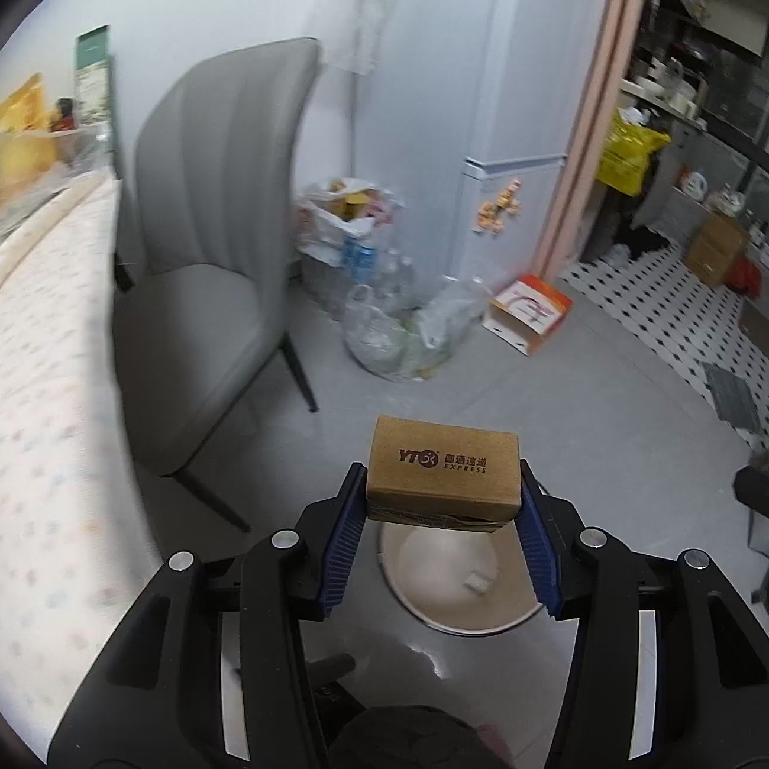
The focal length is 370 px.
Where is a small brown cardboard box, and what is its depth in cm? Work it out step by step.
Location: (442, 476)
Opposite edges: (368, 466), (520, 487)
Size in the image = √((520 - 368)² + (487 - 466)²) = 153 px
True size ≈ 4.5 cm
Distance from the camera = focal length · true size / size in the image = 370 · 4.5 / 153 = 10.9 cm
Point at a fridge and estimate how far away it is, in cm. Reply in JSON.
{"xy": [468, 102], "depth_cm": 66.2}
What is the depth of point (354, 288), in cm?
91.2
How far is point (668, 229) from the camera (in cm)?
216.5
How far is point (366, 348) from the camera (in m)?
0.986
